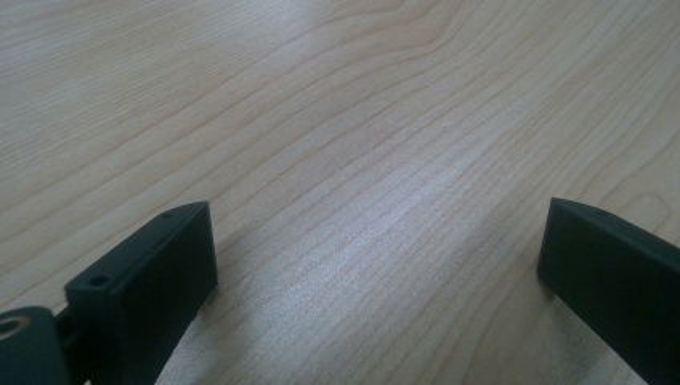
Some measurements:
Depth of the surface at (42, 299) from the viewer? 96 mm
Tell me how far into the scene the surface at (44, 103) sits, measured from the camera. 128 mm
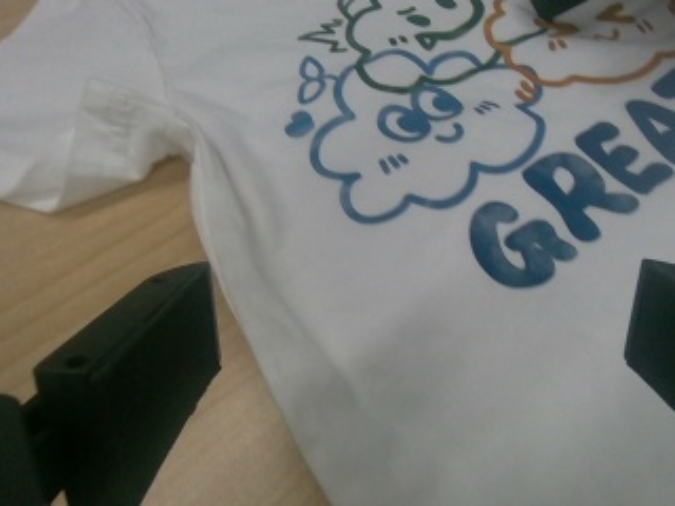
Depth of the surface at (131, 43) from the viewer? 237 mm
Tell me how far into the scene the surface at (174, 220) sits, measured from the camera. 184 mm
